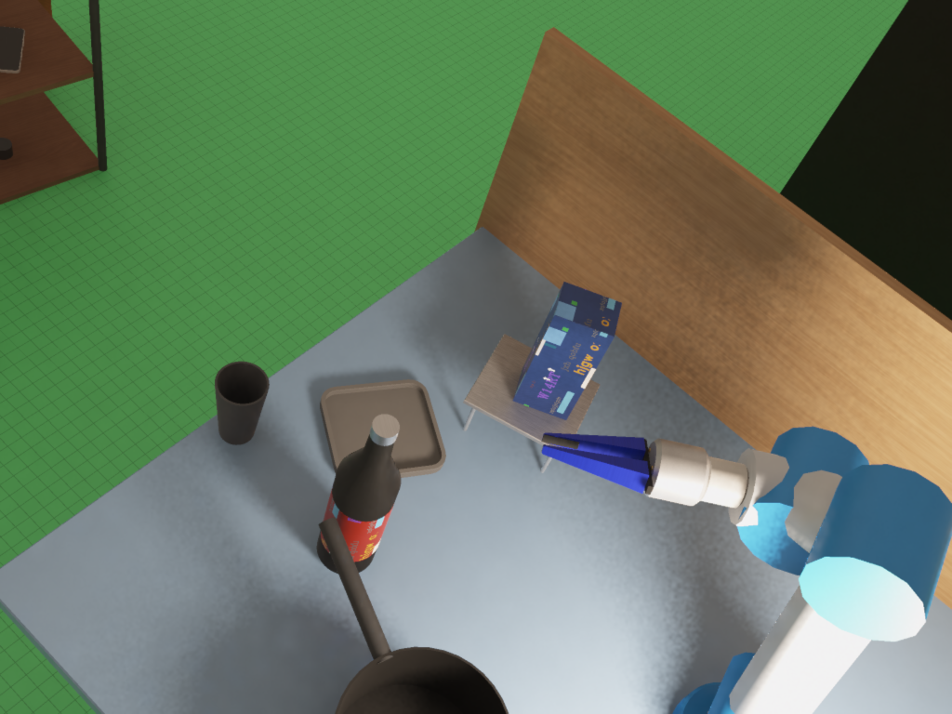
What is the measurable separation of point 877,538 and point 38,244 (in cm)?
211.4

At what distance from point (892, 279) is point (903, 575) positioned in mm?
553

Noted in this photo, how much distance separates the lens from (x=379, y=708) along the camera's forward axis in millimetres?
1249

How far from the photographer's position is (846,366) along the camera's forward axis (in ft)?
4.688

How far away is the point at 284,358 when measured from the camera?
8.015 ft

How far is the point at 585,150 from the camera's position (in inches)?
60.10

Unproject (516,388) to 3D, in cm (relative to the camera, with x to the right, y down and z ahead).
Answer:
(5.7, 4.4, 147.6)

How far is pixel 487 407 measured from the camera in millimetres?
1446

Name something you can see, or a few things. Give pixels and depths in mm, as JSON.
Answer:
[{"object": "box", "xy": [567, 350], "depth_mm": 1354}, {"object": "cup", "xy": [240, 390], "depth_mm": 1394}]

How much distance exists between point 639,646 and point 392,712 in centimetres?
34.3

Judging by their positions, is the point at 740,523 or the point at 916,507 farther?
the point at 740,523

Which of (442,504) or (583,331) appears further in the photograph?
(442,504)

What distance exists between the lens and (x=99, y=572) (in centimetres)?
126.7

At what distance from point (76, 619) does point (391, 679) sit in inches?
14.76

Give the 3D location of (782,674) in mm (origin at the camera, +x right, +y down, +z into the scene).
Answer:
(318, 330, 1093)

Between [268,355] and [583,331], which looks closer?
[583,331]

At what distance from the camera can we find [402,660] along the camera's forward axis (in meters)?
1.206

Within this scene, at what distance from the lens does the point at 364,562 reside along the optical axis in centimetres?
132.9
